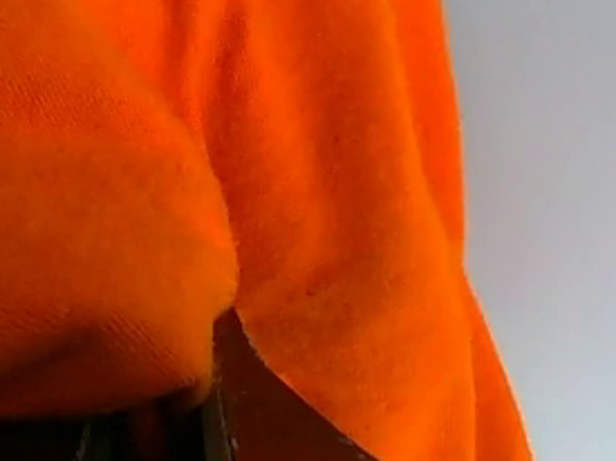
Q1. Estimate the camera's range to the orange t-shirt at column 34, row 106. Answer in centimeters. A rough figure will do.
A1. It's 10 centimeters away.

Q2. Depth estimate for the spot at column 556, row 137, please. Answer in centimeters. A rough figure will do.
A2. About 37 centimeters from the camera.

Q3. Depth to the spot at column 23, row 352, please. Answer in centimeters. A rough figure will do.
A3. Somewhere near 9 centimeters.

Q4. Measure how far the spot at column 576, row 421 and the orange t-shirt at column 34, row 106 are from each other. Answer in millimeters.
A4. They're about 363 millimeters apart.

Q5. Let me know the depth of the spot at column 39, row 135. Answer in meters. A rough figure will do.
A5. Somewhere near 0.10 meters.

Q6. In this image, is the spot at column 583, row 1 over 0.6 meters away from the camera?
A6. No

